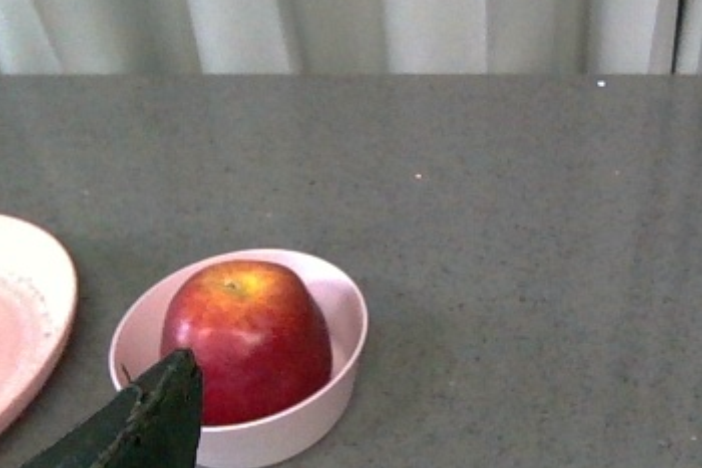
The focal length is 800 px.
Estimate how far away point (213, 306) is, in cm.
35.2
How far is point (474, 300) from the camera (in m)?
0.466
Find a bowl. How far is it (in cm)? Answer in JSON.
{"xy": [261, 442], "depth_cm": 35.3}
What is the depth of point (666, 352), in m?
0.429
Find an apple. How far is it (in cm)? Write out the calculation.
Pixel: (249, 318)
Opposite edges: (207, 266), (278, 410)
Apparent size = sqrt((278 - 207)^2 + (410 - 266)^2) = 161 px
Actual size ≈ 7.4 cm
Depth = focal length * actual size / apparent size = 800 * 7.4 / 161 = 36.8 cm
